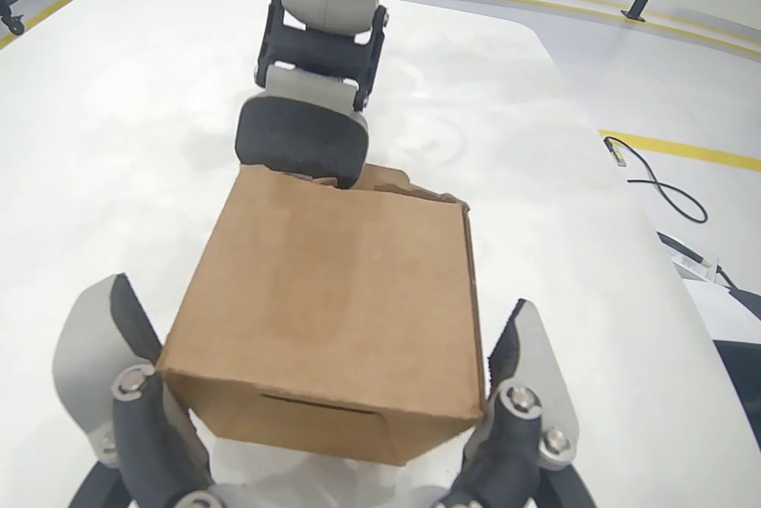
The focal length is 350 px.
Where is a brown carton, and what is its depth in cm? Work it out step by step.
Location: (325, 326)
Edges: (190, 284), (478, 331)
Apparent size = √((478 − 190)² + (331 − 284)²) = 292 px
Real size ≈ 7.9 cm
Distance = focal length × real size / apparent size = 350 × 7.9 / 292 = 9.5 cm
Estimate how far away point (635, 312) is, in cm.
20.3
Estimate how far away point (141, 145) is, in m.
0.253
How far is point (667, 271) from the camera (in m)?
0.226
